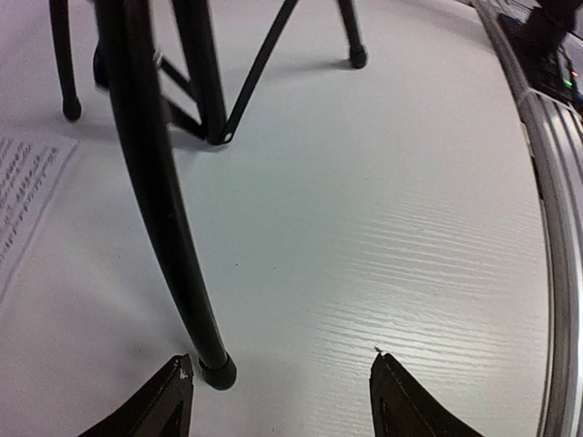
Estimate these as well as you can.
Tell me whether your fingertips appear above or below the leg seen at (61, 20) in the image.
below
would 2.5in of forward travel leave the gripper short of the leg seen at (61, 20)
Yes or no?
yes
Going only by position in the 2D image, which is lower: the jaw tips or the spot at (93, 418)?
the spot at (93, 418)
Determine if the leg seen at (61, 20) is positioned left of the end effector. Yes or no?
yes
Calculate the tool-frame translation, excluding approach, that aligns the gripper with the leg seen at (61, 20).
left: 5.9in; up: 5.7in
